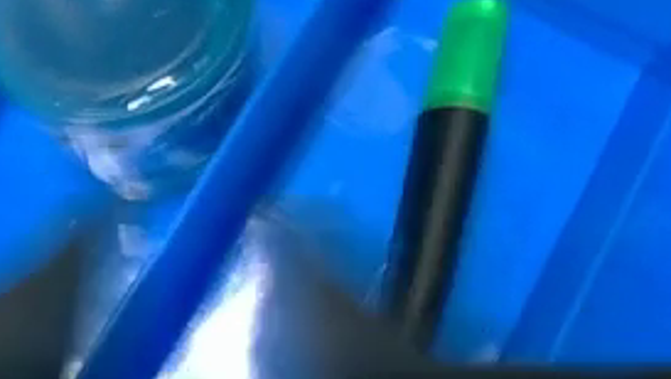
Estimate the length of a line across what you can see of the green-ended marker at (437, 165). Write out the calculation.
True size ≈ 1.8 cm
Edges: (408, 159), (475, 174)
Size in the image = sqrt((475 - 408)^2 + (174 - 159)^2) = 69 px
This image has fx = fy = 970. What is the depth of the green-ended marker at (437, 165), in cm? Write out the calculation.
Distance = focal length * true size / size in the image = 970 * 1.8 / 69 = 25.3 cm
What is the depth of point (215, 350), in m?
0.256
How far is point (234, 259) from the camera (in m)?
0.265
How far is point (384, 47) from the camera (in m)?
0.283
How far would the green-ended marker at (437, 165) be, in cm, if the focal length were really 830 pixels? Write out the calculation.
Distance = focal length * true size / size in the image = 830 * 1.8 / 69 = 21.7 cm
